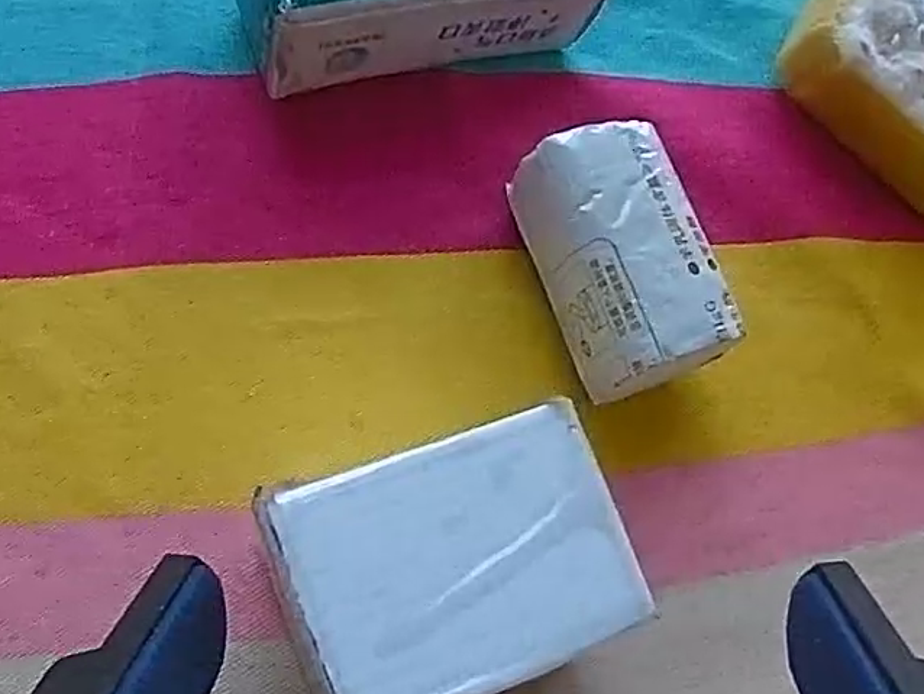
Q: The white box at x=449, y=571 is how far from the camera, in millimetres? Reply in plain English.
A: It's about 108 mm away.
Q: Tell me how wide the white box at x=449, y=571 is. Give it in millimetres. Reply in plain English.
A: It's about 44 mm across.
